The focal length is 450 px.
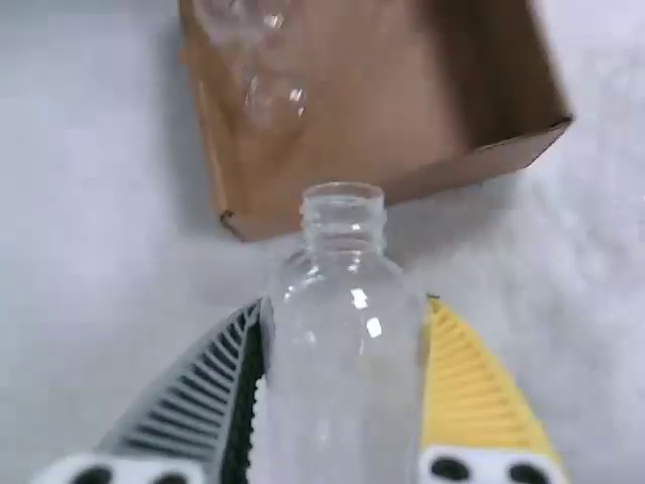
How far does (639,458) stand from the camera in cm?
20.4

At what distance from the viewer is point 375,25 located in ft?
0.845

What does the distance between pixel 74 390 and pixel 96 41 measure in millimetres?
198

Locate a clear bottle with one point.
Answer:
(344, 352)

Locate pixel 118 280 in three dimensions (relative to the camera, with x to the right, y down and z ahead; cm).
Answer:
(-10.9, 2.0, 24.1)

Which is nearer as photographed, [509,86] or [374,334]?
[374,334]

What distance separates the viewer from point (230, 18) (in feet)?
0.840

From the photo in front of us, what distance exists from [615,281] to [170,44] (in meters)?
0.269

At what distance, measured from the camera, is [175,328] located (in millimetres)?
233

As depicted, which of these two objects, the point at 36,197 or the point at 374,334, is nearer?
the point at 374,334

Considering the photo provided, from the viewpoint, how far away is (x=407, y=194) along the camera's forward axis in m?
0.227

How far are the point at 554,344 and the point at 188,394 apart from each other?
18.5 centimetres

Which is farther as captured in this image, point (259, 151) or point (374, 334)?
point (259, 151)

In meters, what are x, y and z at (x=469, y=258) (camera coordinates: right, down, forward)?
(0.072, 0.008, 0.228)

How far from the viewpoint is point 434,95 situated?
0.246m

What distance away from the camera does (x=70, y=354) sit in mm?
235

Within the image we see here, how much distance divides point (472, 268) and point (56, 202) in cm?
22.6

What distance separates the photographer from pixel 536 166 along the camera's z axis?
23.3 centimetres
